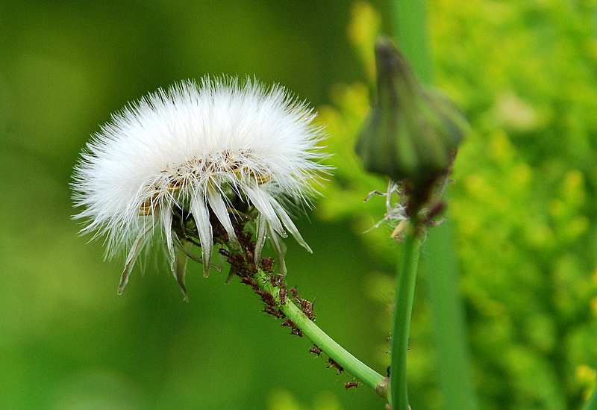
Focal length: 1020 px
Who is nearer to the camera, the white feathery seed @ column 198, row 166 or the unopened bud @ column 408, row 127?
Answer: It's the unopened bud.
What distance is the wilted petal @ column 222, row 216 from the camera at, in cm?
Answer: Looks like 11.4 centimeters.
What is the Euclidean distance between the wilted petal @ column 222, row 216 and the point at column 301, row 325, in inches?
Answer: That's roughly 0.6 inches.
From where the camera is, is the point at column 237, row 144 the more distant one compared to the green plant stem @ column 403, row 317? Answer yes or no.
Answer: yes
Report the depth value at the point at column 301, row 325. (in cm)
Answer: Maybe 10.8 centimeters.
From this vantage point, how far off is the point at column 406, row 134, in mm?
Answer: The depth is 90 millimeters.
